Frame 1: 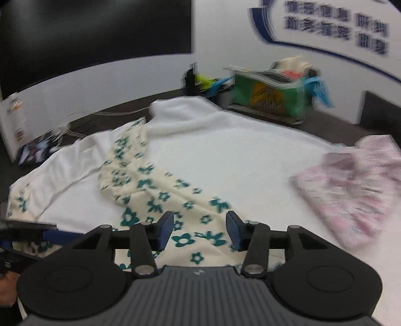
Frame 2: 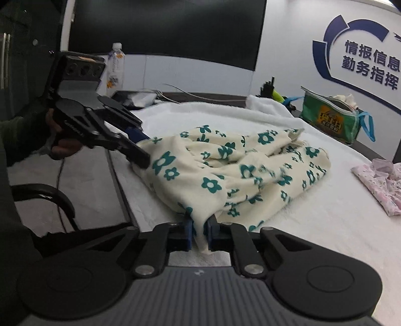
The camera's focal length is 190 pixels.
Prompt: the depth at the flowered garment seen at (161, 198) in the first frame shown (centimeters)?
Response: 23.4

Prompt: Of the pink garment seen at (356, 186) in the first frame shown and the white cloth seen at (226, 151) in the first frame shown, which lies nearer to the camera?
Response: pink garment

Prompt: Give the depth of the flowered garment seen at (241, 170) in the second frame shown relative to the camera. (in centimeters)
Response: 19.0

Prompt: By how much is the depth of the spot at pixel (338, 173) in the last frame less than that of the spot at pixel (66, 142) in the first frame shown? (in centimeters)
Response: 11.5

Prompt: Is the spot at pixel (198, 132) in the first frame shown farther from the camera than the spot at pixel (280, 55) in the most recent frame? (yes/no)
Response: No.

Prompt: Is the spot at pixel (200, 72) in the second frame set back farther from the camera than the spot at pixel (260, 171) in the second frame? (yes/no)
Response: Yes.

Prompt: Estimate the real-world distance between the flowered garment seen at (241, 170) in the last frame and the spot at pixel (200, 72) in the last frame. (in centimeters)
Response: 225.1

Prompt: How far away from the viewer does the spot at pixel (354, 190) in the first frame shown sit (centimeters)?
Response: 23.7

